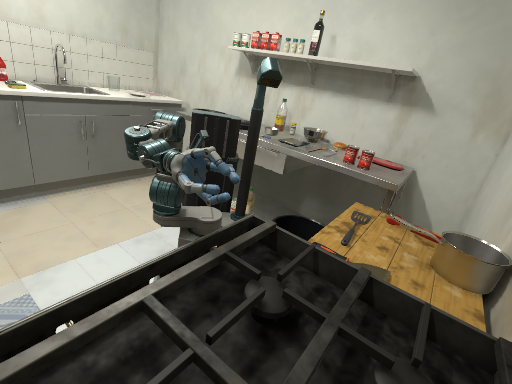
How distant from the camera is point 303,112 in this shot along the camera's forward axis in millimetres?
2360

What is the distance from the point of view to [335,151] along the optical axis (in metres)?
1.88

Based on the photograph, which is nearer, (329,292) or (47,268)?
(329,292)

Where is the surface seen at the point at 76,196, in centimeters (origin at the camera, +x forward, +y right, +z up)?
(252.1, -167.5, -4.2)

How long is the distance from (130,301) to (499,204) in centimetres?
147.1

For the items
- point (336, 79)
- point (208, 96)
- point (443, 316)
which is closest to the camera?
point (443, 316)

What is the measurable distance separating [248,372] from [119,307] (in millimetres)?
241

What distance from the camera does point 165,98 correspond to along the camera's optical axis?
3047 millimetres

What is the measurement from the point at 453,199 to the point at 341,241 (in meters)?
1.42

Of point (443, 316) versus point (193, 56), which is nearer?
point (443, 316)

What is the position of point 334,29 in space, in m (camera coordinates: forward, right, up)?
(2.068, 0.601, 1.244)

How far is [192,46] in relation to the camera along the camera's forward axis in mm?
2959

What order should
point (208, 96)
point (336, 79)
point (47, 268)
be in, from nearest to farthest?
point (47, 268)
point (336, 79)
point (208, 96)

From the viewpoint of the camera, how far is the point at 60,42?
8.287 feet

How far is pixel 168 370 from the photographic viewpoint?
0.35 meters

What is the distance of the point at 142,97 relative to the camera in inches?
109.89

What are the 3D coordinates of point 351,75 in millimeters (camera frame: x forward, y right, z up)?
(2066, 731, 891)

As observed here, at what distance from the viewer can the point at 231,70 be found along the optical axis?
2719 millimetres

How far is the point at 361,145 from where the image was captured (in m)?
2.13

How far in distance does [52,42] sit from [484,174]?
363.8 cm

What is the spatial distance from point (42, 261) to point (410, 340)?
6.676 feet

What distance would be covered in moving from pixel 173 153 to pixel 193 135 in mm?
544

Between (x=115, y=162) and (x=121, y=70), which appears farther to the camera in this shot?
(x=121, y=70)
